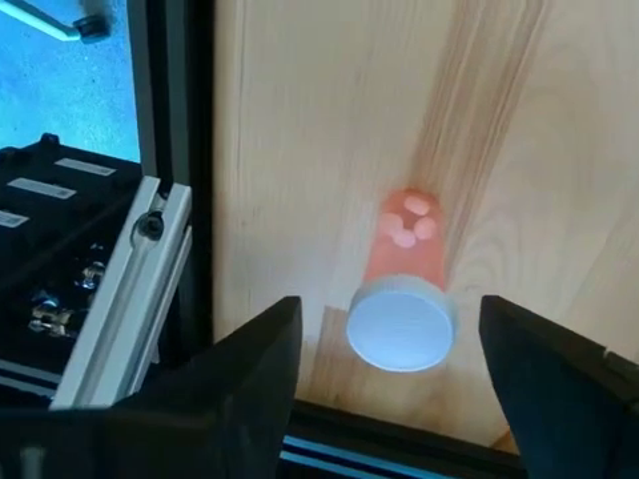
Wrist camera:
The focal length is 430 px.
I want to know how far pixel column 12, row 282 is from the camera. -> Approximately 25 centimeters.
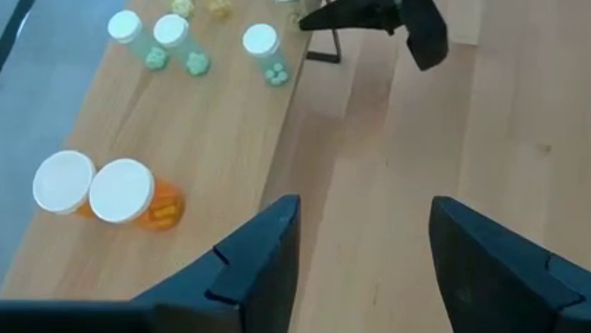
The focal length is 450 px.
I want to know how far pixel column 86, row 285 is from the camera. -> Approximately 37 centimeters.
